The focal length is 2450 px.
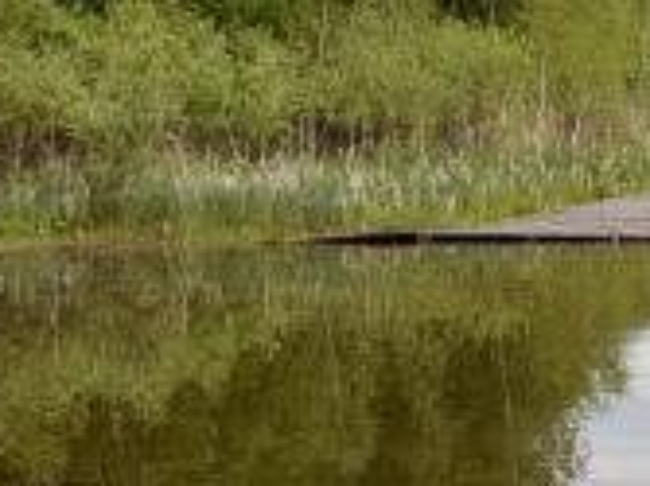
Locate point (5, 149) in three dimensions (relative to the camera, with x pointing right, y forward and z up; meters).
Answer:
(-6.59, 50.38, 1.93)

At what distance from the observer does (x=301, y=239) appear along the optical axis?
150ft

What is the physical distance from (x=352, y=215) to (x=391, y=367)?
67.5ft

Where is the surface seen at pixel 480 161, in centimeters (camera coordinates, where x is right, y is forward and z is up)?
(360, 5738, 190)

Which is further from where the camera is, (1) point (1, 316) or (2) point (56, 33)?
(2) point (56, 33)

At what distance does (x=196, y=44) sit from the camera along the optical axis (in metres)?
60.1

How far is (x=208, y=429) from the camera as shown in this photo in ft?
73.0

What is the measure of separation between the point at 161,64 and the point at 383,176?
6743 mm

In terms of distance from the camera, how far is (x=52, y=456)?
20687mm

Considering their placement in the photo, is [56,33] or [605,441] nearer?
[605,441]

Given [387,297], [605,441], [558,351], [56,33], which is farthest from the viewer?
[56,33]

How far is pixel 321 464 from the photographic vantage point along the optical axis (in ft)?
65.8

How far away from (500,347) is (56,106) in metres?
21.5

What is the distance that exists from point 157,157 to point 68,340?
22.1m

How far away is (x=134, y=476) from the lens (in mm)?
19574

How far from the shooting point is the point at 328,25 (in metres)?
72.1

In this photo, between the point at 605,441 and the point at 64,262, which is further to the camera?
the point at 64,262

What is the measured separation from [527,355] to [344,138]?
4084 cm

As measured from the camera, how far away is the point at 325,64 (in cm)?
6849

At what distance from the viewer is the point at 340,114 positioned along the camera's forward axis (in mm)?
65801

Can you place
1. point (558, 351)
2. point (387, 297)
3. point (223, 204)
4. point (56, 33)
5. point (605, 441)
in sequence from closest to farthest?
1. point (605, 441)
2. point (558, 351)
3. point (387, 297)
4. point (223, 204)
5. point (56, 33)

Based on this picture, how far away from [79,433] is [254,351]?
6464mm

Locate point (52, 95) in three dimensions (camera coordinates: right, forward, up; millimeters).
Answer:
(-5429, 48661, 2949)
